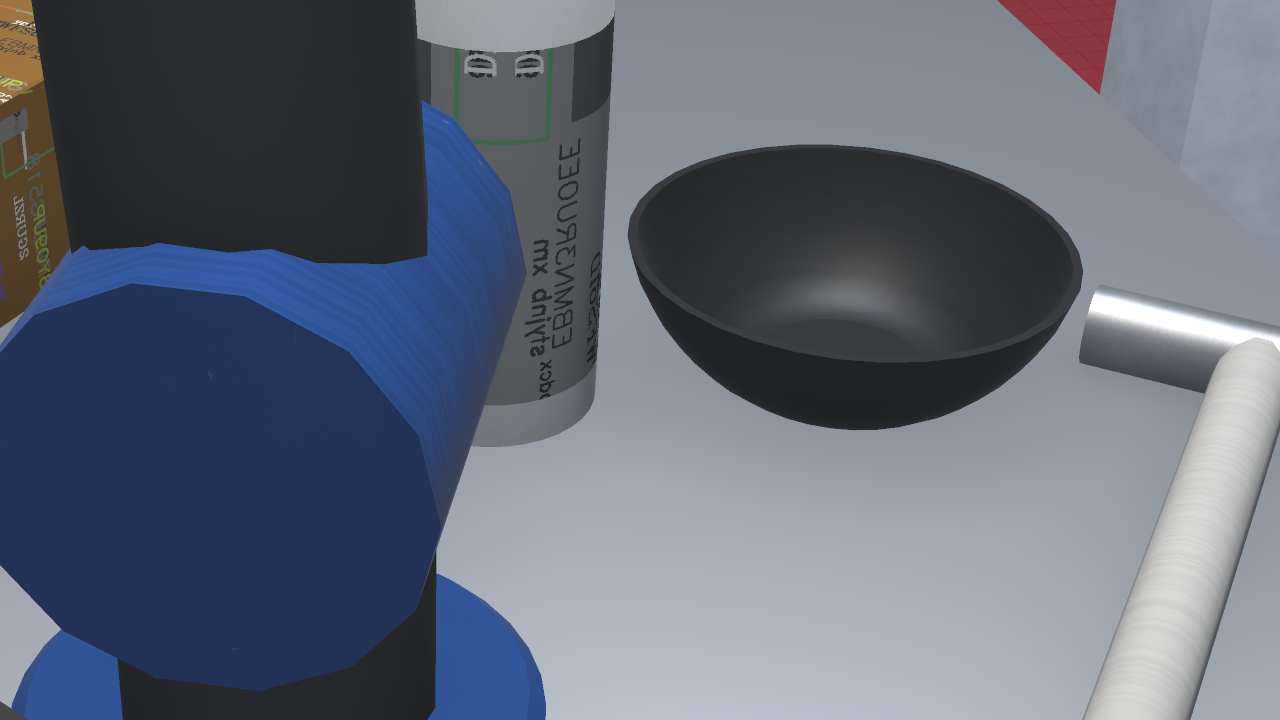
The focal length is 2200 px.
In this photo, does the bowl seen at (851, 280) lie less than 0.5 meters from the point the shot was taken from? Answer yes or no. no
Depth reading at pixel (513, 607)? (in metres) 0.601 meters
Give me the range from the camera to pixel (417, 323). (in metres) 0.430 meters
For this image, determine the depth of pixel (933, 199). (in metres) 0.744 meters
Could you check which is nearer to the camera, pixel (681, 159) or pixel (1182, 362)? pixel (1182, 362)
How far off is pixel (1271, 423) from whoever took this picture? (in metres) 0.665 meters
